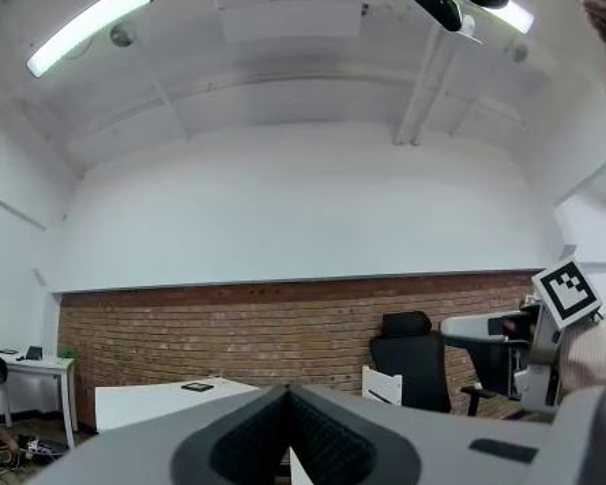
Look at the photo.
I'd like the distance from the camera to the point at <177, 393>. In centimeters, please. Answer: approximately 74.7 centimeters
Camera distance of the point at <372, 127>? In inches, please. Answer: approximately 80.9 inches
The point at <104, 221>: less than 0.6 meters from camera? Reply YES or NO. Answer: NO
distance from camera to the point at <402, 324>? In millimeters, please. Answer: approximately 1238 millimeters
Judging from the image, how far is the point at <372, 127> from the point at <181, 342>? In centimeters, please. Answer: approximately 268.2 centimeters
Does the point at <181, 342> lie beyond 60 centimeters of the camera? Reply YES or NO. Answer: YES
